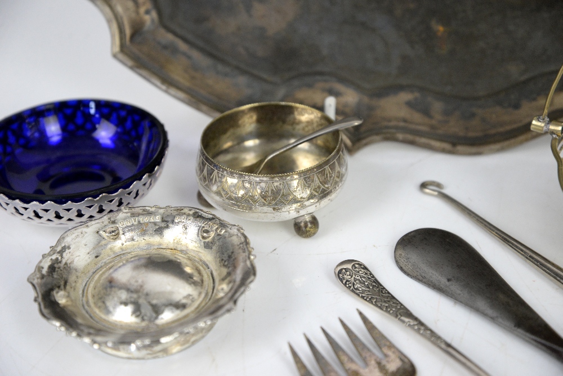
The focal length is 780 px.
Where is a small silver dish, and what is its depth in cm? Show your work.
Pixel: (144, 279)
Edge pixels: (36, 298), (252, 260)
Size in pixels = sqrt((252 - 36)^2 + (298 - 260)^2) = 219 px
True size ≈ 9.0 cm
Depth = focal length * true size / size in pixels = 780 * 9.0 / 219 = 32.1 cm
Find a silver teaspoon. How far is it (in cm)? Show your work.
Pixel: (300, 141)
Edge pixels: (240, 171), (360, 118)
Size in pixels = sqrt((360 - 240)^2 + (171 - 118)^2) = 131 px
True size ≈ 6.1 cm
Depth = focal length * true size / size in pixels = 780 * 6.1 / 131 = 36.3 cm
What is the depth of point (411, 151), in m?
0.43
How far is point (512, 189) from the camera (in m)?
0.39
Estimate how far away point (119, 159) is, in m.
0.40
